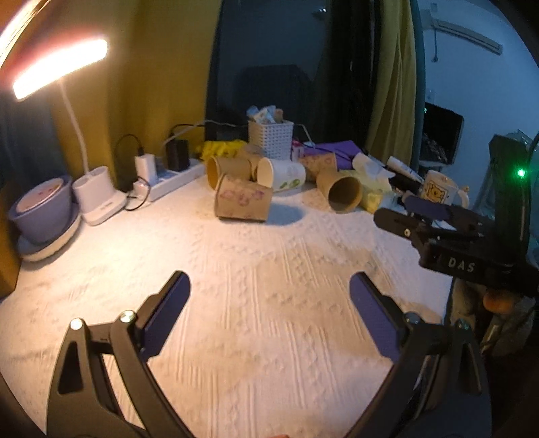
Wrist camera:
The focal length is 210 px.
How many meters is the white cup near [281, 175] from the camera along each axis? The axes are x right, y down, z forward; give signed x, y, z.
(0.024, -0.080, 0.381)
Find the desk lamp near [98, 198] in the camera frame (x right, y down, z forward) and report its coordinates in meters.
(-0.340, -0.039, 0.307)
